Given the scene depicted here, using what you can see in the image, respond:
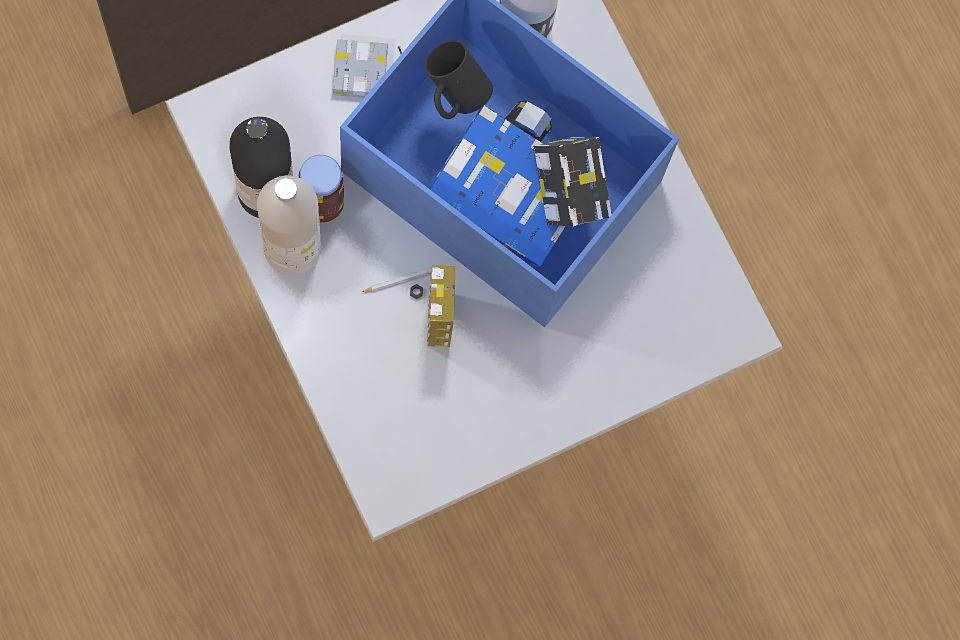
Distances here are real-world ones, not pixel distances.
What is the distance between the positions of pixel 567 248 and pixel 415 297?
0.25 metres

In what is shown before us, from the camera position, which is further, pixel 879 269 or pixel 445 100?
pixel 879 269

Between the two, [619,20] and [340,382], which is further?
[619,20]

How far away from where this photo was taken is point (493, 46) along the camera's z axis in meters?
3.65

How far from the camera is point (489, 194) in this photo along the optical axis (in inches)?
137.24

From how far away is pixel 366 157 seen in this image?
3476mm

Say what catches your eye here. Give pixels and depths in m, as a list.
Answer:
- mug [457, 79]: 3.455 m

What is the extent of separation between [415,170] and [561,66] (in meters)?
0.30

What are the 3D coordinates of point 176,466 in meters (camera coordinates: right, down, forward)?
(-0.576, 0.278, 4.450)

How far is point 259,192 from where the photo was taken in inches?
137.23

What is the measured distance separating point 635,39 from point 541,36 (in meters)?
1.25

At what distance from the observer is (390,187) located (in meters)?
3.53

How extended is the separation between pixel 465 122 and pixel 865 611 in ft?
4.54

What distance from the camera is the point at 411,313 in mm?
3598

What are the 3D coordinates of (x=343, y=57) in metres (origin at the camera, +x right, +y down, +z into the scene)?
(-0.213, -0.410, 3.661)

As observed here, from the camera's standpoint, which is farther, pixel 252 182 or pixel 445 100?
pixel 445 100

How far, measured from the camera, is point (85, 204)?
4.56m

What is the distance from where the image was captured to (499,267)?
137.27 inches
